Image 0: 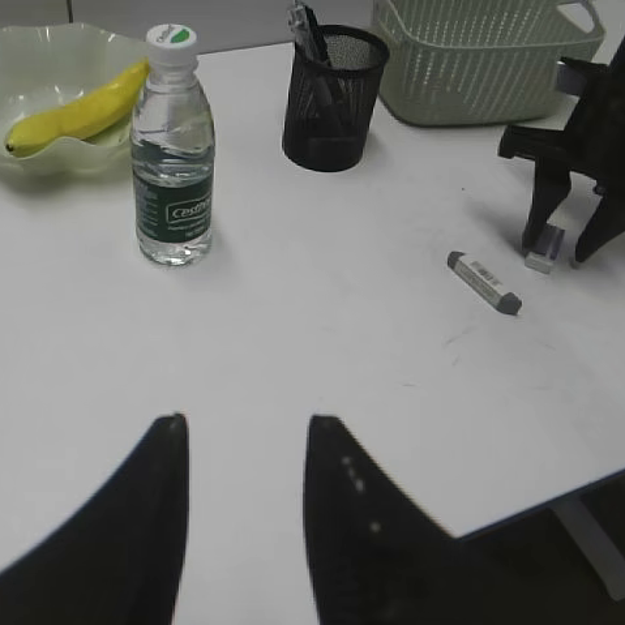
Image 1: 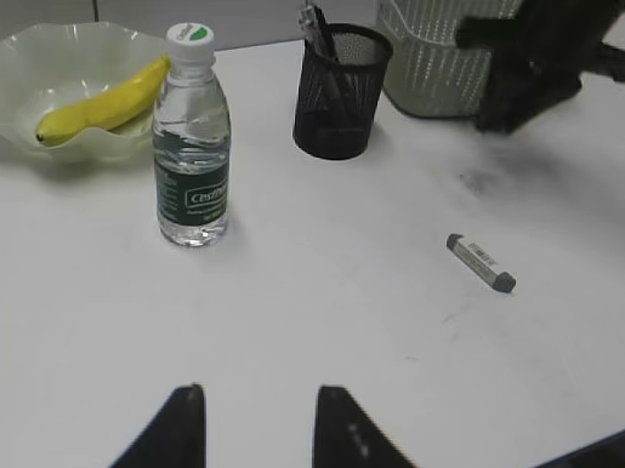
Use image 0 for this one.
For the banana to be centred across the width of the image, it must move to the right.
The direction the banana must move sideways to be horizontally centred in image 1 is right.
